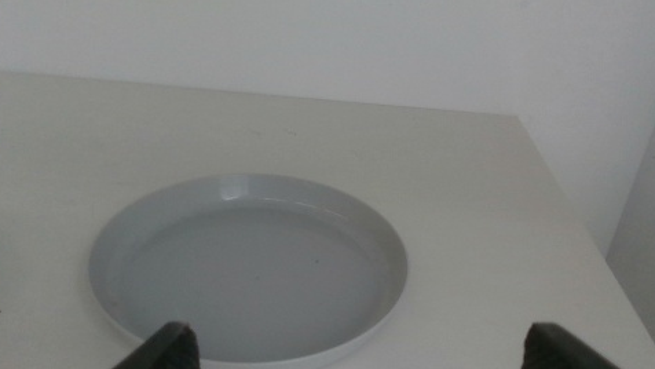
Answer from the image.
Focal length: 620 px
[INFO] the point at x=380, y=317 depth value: 35.1 centimeters
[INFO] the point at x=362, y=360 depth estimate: 33.5 centimeters
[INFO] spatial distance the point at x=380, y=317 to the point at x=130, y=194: 21.6 centimeters
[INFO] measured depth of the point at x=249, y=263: 39.8 centimeters
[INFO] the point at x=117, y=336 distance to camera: 33.6 centimeters
